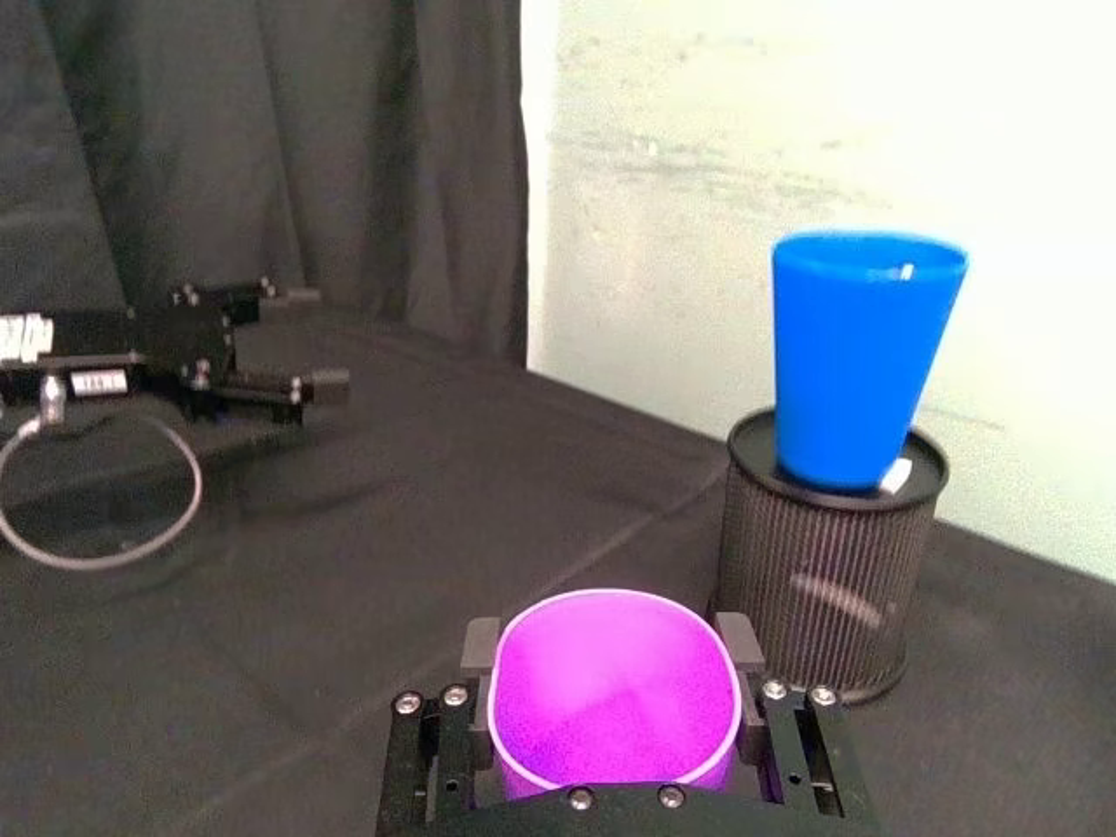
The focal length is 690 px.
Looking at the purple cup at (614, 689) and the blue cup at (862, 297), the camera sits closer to the purple cup.
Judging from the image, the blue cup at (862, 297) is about 0.097 meters long.
